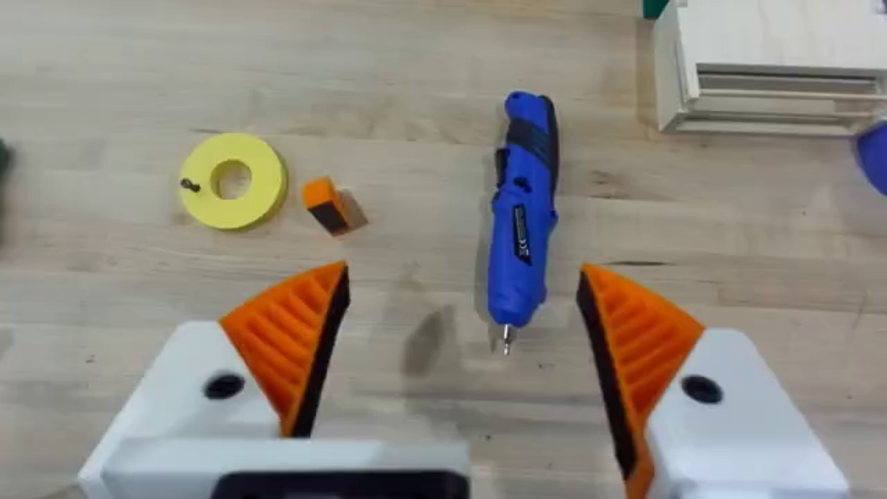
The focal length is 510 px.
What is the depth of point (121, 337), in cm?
42.9
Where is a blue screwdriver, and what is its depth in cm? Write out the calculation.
Position in the image: (528, 158)
Edge pixels: (494, 221), (554, 225)
Size in the image = sqrt((554 - 494)^2 + (225 - 221)^2) = 60 px
True size ≈ 5.1 cm
Depth = focal length * true size / size in the image = 510 * 5.1 / 60 = 43.4 cm
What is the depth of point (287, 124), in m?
0.471
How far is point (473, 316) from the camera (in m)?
0.432
